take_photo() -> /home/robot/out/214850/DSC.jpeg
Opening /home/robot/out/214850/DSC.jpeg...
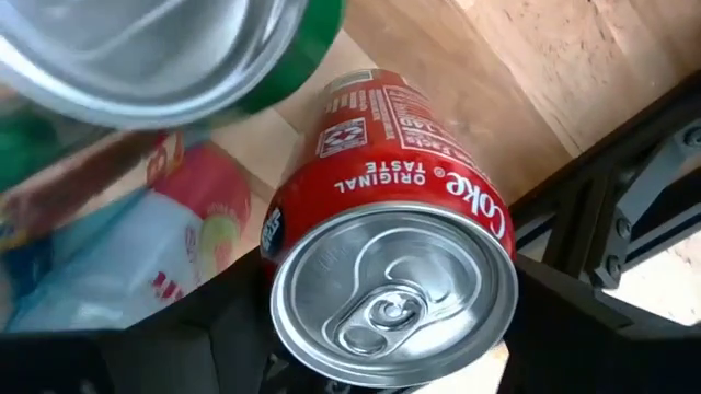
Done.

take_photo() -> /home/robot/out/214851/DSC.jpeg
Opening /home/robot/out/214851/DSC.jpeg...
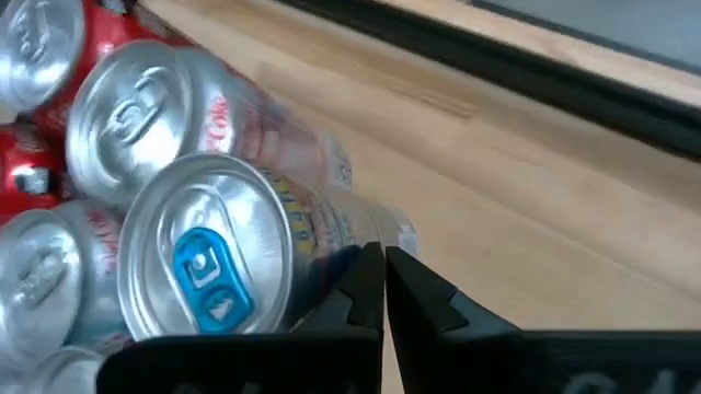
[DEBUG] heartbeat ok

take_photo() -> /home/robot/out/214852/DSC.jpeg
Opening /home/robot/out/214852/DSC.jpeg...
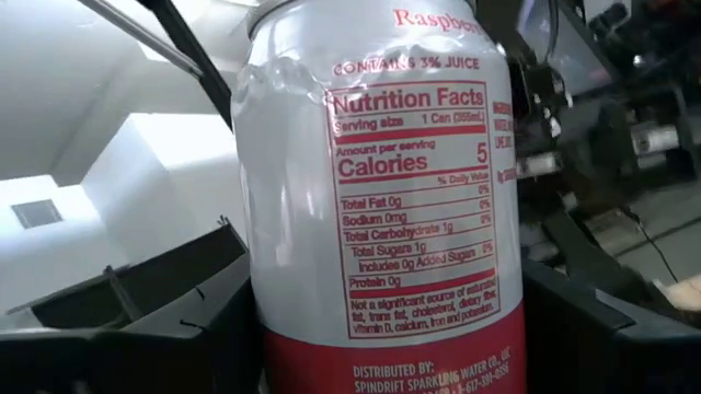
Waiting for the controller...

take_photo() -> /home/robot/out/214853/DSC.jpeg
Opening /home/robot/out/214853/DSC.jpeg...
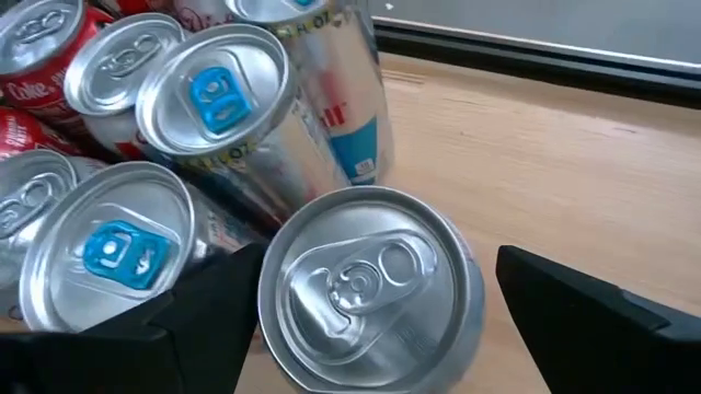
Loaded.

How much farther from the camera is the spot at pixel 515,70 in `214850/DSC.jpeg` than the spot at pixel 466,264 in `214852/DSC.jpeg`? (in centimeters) 10.8
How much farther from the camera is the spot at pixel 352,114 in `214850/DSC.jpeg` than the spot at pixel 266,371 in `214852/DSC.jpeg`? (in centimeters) 2.1
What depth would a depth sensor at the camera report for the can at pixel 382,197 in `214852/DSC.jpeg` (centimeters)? 6.5
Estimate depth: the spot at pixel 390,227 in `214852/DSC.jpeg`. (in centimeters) 6.5
